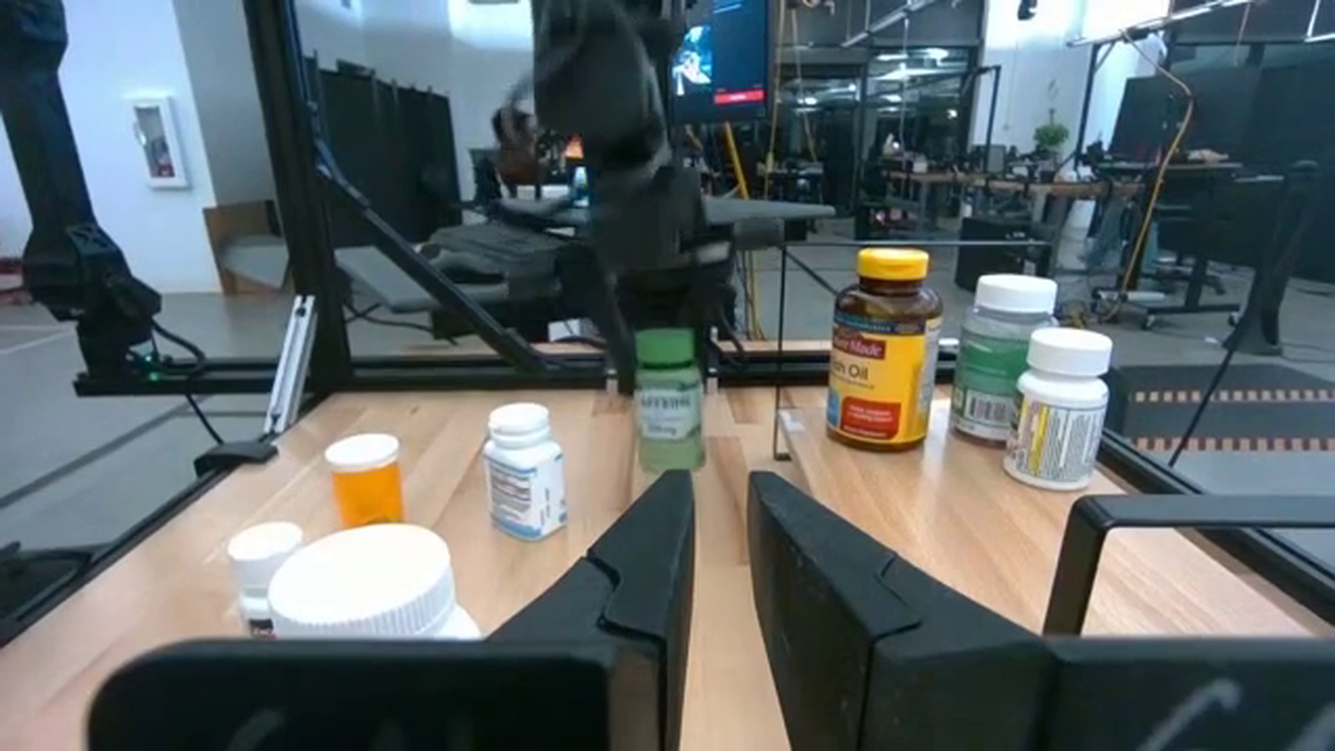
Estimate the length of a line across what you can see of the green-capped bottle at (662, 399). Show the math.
Real span ≈ 4.5 cm
Endpoints: (636, 401), (701, 398)
Span in pixels = √((701 − 636)² + (401 − 398)²) = 65 px
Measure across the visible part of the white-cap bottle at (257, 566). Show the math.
Real span ≈ 4.9 cm
Endpoints: (241, 616), (271, 523)
Span in pixels = √((271 − 241)² + (616 − 523)²) = 98 px
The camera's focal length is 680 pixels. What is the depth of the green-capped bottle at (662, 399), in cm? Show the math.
Distance = focal length × real span ÷ span in pixels = 680 × 4.5 ÷ 65 = 47.1 cm
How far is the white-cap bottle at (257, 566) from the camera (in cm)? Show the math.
Distance = focal length × real span ÷ span in pixels = 680 × 4.9 ÷ 98 = 34.0 cm
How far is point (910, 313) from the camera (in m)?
0.446
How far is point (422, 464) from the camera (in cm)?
58.0
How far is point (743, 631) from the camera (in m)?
0.370
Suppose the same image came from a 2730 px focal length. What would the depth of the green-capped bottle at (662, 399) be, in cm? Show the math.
Distance = focal length × real span ÷ span in pixels = 2730 × 4.5 ÷ 65 = 189.0 cm
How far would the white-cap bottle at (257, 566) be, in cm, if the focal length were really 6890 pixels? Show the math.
Distance = focal length × real span ÷ span in pixels = 6890 × 4.9 ÷ 98 = 344.5 cm
